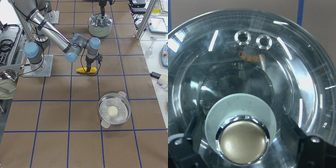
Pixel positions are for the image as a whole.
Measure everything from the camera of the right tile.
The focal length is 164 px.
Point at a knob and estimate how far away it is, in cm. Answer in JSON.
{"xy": [242, 141], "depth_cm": 13.0}
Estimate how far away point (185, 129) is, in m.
0.198
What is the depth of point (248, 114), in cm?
13.3
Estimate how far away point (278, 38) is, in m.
0.176
